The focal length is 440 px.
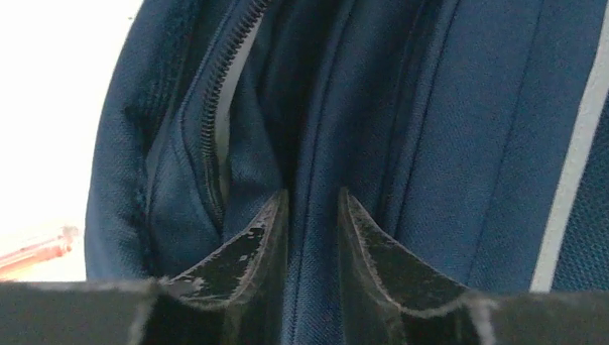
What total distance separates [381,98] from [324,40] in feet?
0.08

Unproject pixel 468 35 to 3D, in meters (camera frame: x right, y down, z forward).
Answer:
(0.050, -0.042, 0.129)

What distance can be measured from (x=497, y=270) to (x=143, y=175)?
113 millimetres

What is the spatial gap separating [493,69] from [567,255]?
6.3 centimetres

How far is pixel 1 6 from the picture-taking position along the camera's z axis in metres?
0.17

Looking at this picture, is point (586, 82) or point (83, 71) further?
point (83, 71)

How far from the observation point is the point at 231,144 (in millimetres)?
134

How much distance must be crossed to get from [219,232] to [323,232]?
32mm

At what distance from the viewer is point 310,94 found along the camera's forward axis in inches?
5.26

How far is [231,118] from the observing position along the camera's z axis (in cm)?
13.2

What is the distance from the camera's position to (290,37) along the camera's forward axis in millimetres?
132

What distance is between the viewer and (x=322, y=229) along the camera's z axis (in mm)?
135

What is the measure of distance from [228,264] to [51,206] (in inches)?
5.70

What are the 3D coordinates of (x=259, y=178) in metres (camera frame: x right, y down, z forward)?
(-0.014, 0.002, 0.134)

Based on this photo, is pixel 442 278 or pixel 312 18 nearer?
pixel 442 278

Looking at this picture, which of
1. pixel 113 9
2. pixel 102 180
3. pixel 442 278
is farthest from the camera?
pixel 113 9

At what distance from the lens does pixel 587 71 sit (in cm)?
12.6

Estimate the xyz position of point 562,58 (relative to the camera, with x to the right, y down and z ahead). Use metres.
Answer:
(0.079, -0.035, 0.128)

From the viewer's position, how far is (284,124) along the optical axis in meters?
0.14

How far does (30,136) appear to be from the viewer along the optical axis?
0.608 ft

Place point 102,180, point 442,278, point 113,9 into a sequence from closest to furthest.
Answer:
1. point 442,278
2. point 102,180
3. point 113,9

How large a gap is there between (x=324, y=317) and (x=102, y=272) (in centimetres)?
6.8
